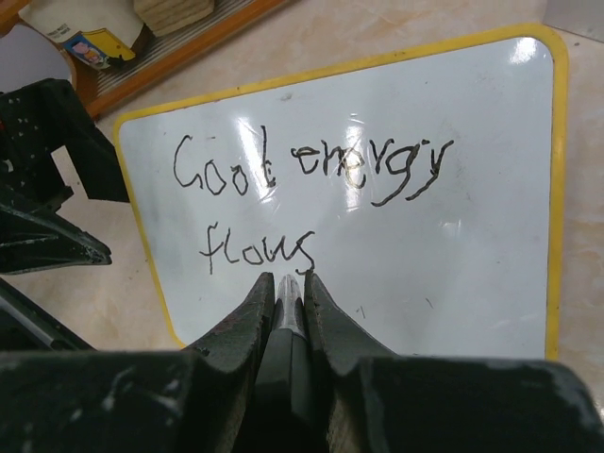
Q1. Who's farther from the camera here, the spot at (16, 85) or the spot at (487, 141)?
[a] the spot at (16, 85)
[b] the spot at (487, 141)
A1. a

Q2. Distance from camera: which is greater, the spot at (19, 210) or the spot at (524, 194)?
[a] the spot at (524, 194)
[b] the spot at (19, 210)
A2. b

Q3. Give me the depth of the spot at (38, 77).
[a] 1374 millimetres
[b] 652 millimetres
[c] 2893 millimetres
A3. b

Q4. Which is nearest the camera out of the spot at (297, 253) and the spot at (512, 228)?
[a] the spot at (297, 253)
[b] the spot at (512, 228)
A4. b

